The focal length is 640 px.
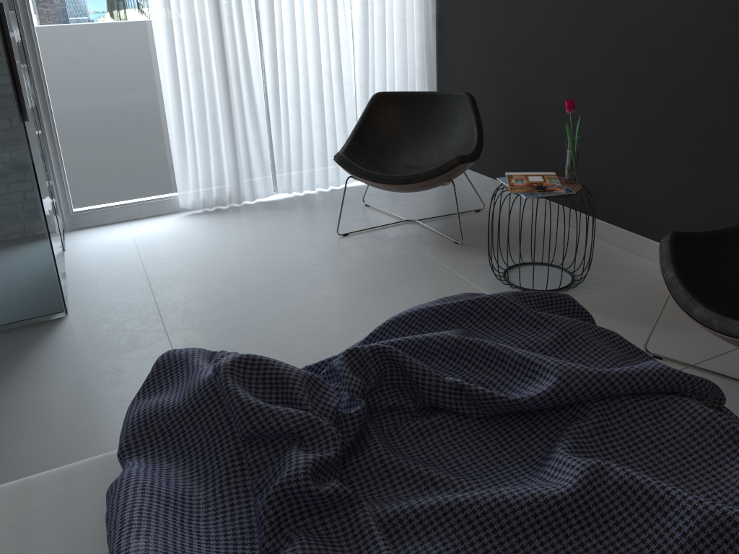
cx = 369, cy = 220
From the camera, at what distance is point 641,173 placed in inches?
117

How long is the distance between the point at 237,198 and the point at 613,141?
225cm

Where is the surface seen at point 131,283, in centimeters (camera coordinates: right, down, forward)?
(-113, 30, 302)

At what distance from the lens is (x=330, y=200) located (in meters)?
4.11

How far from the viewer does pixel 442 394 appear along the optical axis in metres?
1.08

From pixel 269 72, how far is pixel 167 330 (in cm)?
196

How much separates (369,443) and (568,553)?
1.11 ft

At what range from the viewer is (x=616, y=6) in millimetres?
2913

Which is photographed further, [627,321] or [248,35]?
[248,35]

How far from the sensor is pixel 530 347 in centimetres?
120

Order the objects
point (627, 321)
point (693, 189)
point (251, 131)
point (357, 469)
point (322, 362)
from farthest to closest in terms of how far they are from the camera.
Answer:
point (251, 131)
point (693, 189)
point (627, 321)
point (322, 362)
point (357, 469)

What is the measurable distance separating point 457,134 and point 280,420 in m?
2.84

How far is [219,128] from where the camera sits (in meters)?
3.91

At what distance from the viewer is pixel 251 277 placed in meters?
3.02

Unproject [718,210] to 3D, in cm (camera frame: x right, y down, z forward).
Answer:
(144, -4, 263)

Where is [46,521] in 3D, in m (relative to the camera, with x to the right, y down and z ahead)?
(-0.53, 0.50, 1.05)

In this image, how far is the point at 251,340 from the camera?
246 centimetres

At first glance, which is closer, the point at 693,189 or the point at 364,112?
the point at 693,189

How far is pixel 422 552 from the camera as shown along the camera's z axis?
857mm

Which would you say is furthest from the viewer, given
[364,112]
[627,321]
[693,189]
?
[364,112]

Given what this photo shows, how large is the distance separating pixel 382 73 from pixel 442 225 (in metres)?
1.26

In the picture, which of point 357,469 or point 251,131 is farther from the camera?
point 251,131

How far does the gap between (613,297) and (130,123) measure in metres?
2.84
